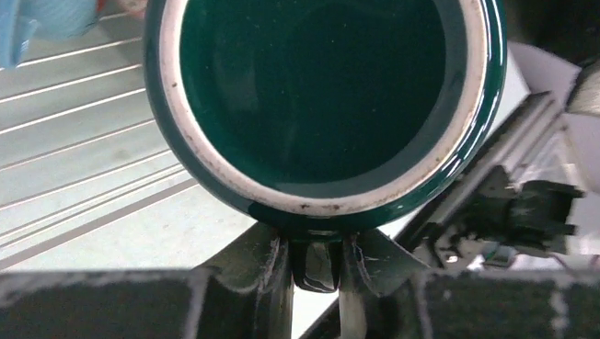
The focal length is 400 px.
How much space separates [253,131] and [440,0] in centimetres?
4.7

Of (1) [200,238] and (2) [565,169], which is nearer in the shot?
(1) [200,238]

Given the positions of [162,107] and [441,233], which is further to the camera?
[441,233]

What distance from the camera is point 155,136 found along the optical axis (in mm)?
393

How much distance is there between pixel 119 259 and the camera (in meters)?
0.373

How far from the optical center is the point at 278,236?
96 millimetres

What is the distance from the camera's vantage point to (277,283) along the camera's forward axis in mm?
69

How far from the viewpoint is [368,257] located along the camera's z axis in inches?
3.22

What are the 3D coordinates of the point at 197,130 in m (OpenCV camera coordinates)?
(-0.022, -0.008, 0.087)

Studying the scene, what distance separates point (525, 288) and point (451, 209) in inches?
22.23

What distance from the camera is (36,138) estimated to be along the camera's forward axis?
0.350 meters

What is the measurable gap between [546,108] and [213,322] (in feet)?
2.656

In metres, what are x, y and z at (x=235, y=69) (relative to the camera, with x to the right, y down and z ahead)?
(-0.014, -0.022, 0.086)

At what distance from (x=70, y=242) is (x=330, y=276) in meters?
0.326

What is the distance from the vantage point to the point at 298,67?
0.272ft

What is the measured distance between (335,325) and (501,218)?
260mm

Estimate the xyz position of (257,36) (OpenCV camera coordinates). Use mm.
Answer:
(-9, -28, 83)

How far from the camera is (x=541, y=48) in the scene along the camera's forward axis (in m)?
0.198

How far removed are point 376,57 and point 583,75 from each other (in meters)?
0.068

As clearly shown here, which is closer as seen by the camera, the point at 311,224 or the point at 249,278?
the point at 249,278

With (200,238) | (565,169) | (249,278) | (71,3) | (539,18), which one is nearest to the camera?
(249,278)

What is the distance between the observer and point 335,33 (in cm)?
8.1

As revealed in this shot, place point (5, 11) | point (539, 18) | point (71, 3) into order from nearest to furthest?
1. point (539, 18)
2. point (5, 11)
3. point (71, 3)
